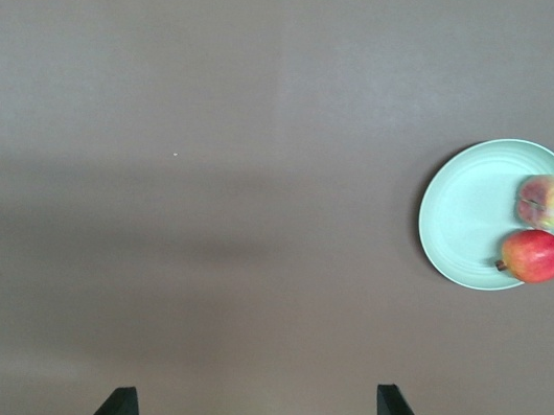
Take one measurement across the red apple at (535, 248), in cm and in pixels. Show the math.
Real size ≈ 7.6 cm
Edges: (523, 281), (542, 230)
Apparent size = √((542 − 523)² + (281 − 230)²) = 54 px
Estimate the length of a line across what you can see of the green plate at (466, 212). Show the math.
Real size ≈ 22.3 cm
Edges: (452, 280), (522, 140)
Apparent size = √((522 − 452)² + (280 − 140)²) = 157 px
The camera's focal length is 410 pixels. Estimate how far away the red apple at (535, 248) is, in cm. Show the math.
Depth = focal length × real size ÷ apparent size = 410 × 7.6 ÷ 54 = 57.7 cm
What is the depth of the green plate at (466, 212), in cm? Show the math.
Depth = focal length × real size ÷ apparent size = 410 × 22.3 ÷ 157 = 58.2 cm
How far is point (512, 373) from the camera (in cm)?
67.5
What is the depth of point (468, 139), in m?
0.579
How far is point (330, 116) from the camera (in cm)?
58.8
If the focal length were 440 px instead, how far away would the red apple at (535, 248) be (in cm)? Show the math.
Depth = focal length × real size ÷ apparent size = 440 × 7.6 ÷ 54 = 61.9 cm
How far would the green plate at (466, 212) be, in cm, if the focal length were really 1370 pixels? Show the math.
Depth = focal length × real size ÷ apparent size = 1370 × 22.3 ÷ 157 = 194.6 cm
